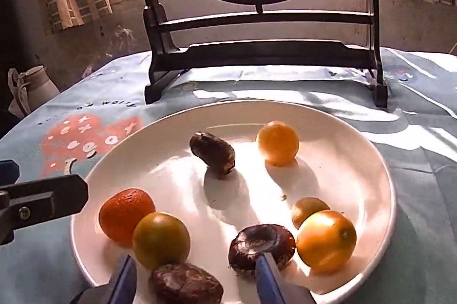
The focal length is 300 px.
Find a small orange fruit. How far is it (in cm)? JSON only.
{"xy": [278, 142], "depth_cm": 25.5}
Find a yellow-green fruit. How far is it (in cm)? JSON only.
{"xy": [161, 241], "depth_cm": 18.5}
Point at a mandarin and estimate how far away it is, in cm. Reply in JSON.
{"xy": [125, 215], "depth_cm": 21.0}
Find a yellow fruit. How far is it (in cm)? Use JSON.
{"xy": [327, 241], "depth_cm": 15.4}
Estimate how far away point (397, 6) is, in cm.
69.8
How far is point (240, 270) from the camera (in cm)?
17.6
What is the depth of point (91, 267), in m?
0.186
